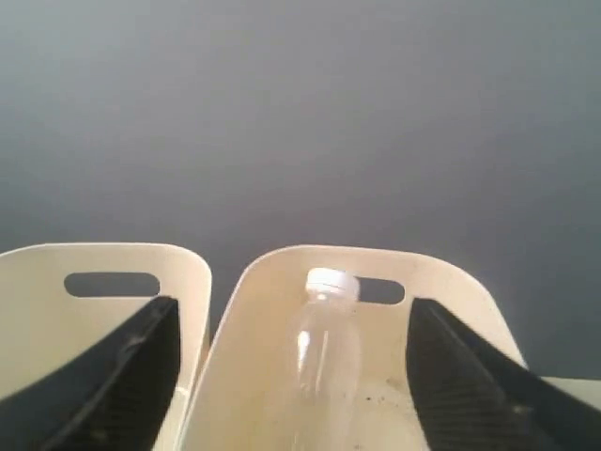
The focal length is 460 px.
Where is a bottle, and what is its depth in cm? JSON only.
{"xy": [324, 351], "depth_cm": 41.0}
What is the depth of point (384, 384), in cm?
40.0
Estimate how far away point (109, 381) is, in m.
0.077
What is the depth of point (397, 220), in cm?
68.3
